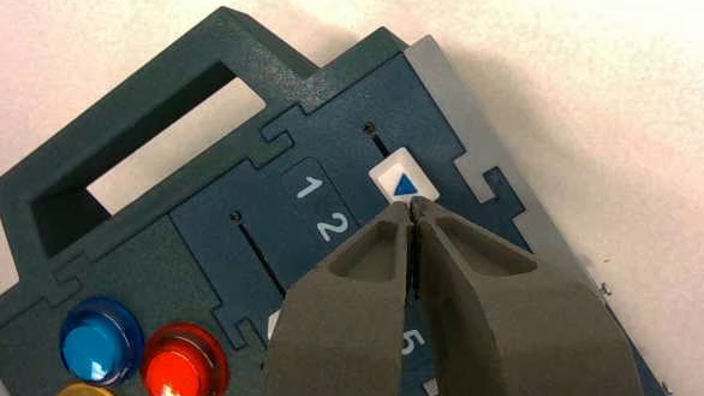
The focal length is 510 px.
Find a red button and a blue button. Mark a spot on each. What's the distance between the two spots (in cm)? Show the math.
Red button: pixel (184, 367), depth: about 17.3 cm
Blue button: pixel (99, 335), depth: about 17.9 cm
Offset across the image: about 3.4 cm
Depth offset = 17.9 - 17.3 = 0.6 cm
Straight-line distance = sqrt(offset across the image^2 + depth offset^2) = sqrt(3.4^2 + 0.6^2) = 3.5 cm
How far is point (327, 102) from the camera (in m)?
0.167
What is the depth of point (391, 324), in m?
0.074
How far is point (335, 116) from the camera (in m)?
0.166
